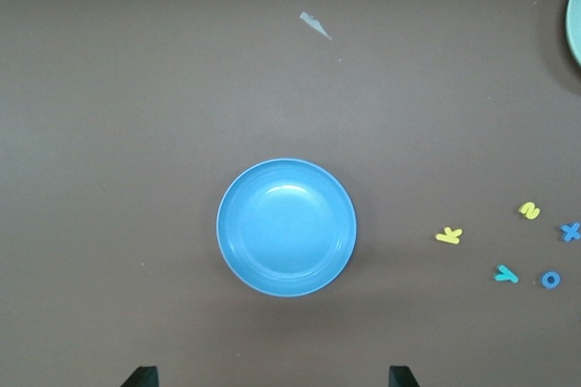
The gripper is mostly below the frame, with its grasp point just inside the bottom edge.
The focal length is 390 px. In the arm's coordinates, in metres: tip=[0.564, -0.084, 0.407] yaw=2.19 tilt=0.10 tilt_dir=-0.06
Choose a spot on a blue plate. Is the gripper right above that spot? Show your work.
Blue plate: at (286, 222)
Spot straight below the gripper: (309, 224)
Gap right in the picture ≈ -0.032 m
Gap up in the picture ≈ 0.005 m
Picture right, in the arm's axes = (cos(yaw), sin(yaw)) = (cos(2.19), sin(2.19)) = (-0.580, 0.814)
Picture up, in the arm's axes = (-sin(yaw), cos(yaw)) = (-0.814, -0.580)
Move = gap right · picture right + gap up · picture up = -0.032 · (-0.580, 0.814) + 0.005 · (-0.814, -0.580) = (0.014, -0.029) m
New position = tip + move = (0.564, -0.084) + (0.014, -0.029) = (0.578, -0.113) m
Length of the move = √(0.014² + (-0.029)²) = 0.032 m
Lined up (within 0.02 m)? 0.032 ≥ 0.02, so no
